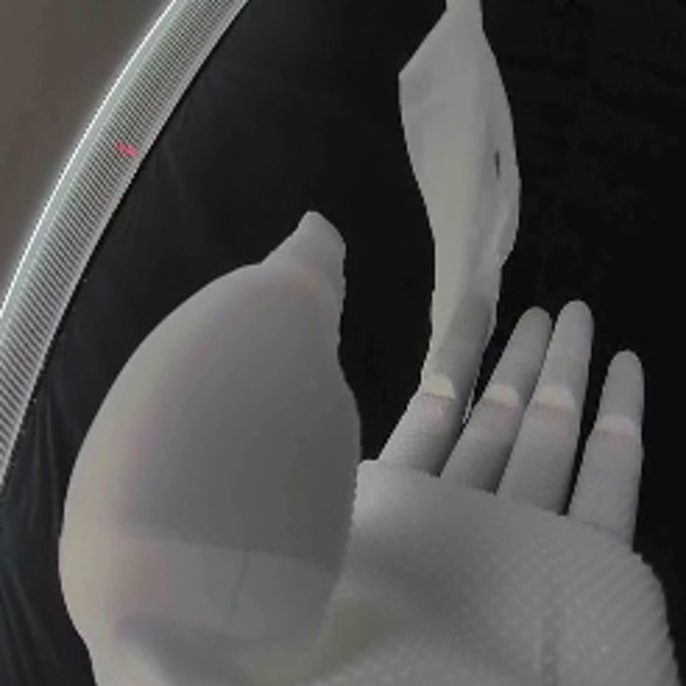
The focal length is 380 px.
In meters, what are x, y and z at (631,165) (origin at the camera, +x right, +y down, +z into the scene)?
(0.501, -0.231, 0.509)

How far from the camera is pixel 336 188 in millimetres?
781

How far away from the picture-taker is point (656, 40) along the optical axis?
53.3 centimetres

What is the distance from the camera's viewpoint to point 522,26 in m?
0.69

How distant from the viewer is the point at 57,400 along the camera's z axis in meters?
0.98

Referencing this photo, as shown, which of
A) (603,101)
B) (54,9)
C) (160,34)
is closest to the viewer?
(603,101)

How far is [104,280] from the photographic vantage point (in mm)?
1046

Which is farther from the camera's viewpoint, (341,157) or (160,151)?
(160,151)

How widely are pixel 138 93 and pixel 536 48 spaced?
125.4 centimetres

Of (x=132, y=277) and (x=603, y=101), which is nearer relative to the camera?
(x=603, y=101)

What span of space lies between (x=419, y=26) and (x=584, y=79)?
1.484ft

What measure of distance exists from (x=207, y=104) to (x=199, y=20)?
0.37 m

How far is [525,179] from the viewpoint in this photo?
1.949 feet

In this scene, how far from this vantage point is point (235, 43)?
1.20m

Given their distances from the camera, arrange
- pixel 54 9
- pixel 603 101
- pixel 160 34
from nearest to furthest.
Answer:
pixel 603 101, pixel 54 9, pixel 160 34

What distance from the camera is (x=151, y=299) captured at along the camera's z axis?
0.92 metres

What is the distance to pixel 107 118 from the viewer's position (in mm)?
1042

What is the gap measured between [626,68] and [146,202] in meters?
1.33

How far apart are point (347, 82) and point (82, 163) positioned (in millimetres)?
900

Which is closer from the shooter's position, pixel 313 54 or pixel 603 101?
pixel 603 101

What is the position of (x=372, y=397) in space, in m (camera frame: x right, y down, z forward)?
(0.048, 0.072, 0.617)

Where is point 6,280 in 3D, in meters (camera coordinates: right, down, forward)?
(-1.079, -0.130, 0.922)

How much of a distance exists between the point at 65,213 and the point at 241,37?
0.81 meters
